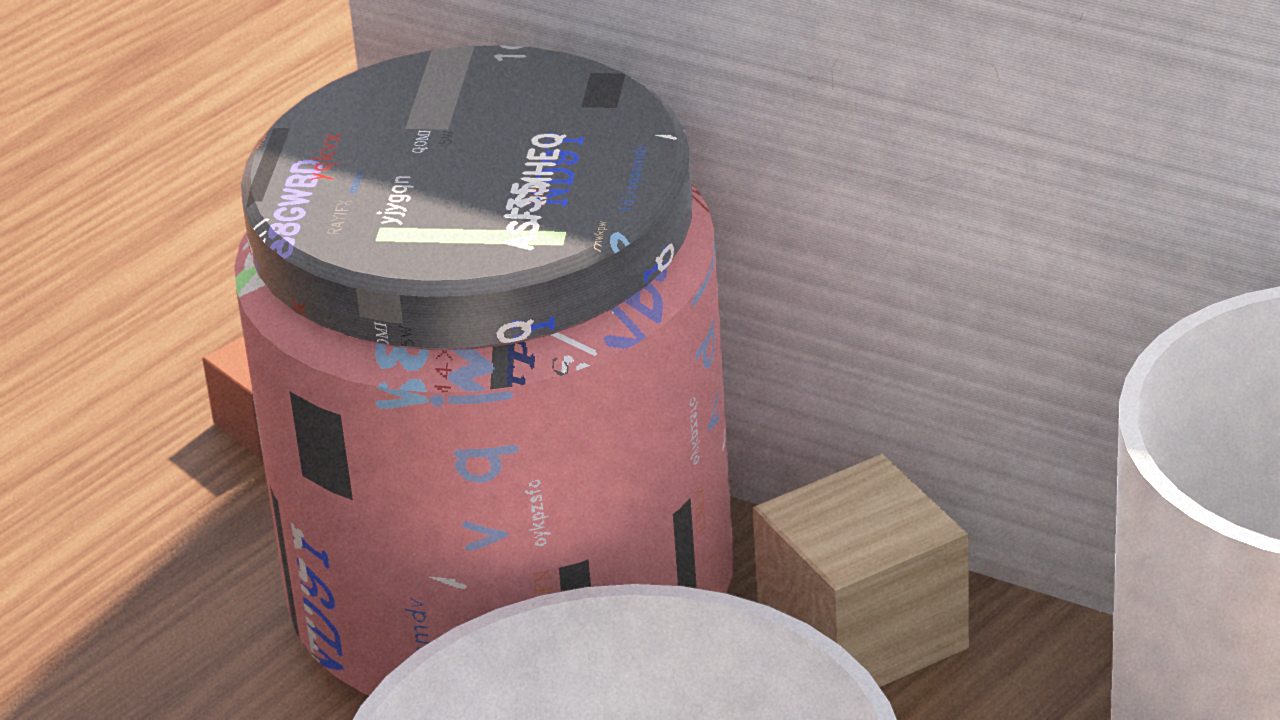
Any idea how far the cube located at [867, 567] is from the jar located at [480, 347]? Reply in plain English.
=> The segment joining the cube located at [867, 567] and the jar located at [480, 347] has a length of 8.9 cm.
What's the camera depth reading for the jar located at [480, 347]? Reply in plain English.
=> The depth of the jar located at [480, 347] is 60.1 cm.
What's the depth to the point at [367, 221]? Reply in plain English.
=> The range from the camera to the point at [367, 221] is 60.9 cm.
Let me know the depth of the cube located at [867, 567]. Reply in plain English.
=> From the lens, the cube located at [867, 567] is about 63.8 cm away.
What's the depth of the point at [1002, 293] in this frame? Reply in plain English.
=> The point at [1002, 293] is at a depth of 63.7 cm.
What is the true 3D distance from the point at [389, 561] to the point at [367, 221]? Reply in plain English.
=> Taking depth into account, the point at [389, 561] and the point at [367, 221] are 6.4 cm apart.
